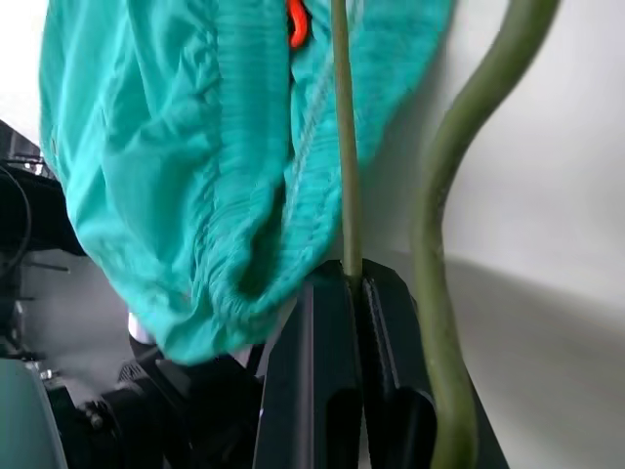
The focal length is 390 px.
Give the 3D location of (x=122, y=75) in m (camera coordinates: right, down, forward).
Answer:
(-0.068, -0.057, 0.138)

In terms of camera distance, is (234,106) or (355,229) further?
(234,106)

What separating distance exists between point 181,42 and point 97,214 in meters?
0.085

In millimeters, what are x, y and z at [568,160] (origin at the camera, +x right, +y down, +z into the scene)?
(61, -17, 90)

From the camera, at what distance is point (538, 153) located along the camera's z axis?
0.306 feet

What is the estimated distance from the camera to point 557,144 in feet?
0.298

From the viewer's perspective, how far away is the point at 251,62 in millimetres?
120

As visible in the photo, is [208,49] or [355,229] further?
[208,49]

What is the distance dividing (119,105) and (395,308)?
0.123 m

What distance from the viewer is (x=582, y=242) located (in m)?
0.089

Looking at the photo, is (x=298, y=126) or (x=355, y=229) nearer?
(x=355, y=229)

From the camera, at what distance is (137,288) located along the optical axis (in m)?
0.131

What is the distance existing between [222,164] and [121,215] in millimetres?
41

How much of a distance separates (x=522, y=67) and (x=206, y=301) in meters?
0.086

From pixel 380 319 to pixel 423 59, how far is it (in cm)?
7.2

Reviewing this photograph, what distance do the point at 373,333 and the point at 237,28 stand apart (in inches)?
4.08

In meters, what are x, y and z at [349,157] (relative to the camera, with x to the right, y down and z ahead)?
(0.008, -0.016, 0.080)

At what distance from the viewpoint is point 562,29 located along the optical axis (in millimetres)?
90

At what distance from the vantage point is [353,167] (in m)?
0.081

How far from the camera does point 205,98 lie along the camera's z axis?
0.120m

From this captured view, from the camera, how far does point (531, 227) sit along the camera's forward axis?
95mm
